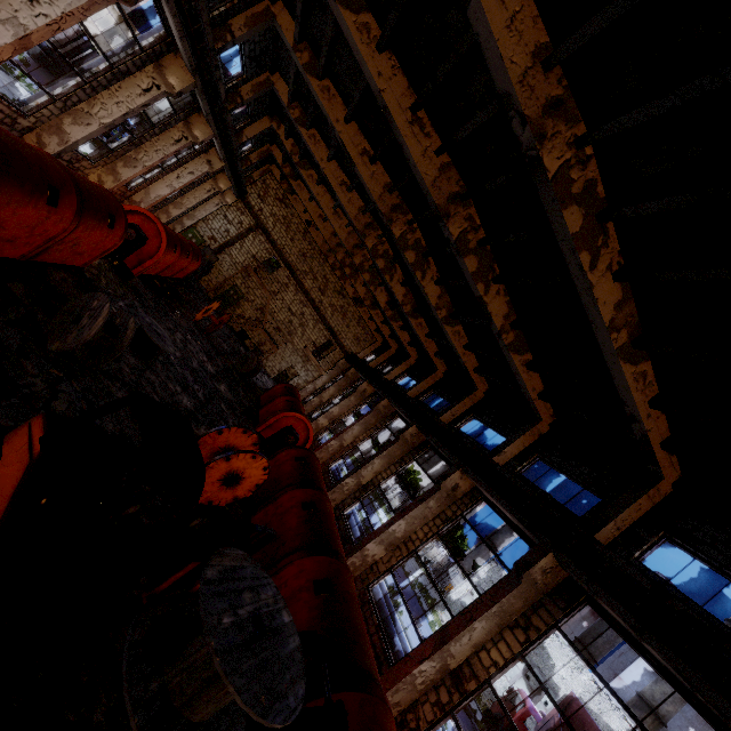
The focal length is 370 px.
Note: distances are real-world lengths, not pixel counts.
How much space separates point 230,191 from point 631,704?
6181cm

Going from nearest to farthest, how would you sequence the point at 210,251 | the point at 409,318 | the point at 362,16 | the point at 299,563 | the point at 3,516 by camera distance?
1. the point at 3,516
2. the point at 299,563
3. the point at 362,16
4. the point at 409,318
5. the point at 210,251

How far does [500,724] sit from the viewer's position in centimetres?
1967

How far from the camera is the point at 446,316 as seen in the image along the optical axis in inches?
666

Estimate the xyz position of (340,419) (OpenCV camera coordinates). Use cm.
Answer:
(-172, 379, 2555)

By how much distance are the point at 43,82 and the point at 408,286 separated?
3142cm

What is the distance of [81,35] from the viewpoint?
3023cm

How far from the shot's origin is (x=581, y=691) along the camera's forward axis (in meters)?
25.4

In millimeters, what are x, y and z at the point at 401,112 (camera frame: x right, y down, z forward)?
(1025, -7208, 10414)

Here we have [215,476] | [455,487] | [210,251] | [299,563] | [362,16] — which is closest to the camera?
[299,563]

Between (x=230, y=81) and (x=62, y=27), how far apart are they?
9112 millimetres

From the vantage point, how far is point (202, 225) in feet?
97.6

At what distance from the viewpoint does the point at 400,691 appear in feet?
28.7

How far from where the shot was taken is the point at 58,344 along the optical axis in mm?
7742

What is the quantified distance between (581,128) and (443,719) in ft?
42.4

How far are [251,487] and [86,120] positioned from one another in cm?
1330

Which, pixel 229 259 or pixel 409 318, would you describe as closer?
pixel 409 318

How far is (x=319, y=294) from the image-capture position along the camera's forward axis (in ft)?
109

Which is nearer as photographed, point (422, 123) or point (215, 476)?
point (215, 476)

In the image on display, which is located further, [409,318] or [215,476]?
[409,318]

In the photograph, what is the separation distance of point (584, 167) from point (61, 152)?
623 inches

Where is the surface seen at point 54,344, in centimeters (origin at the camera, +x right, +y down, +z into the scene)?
(-662, -45, 778)

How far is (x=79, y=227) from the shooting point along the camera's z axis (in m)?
9.08
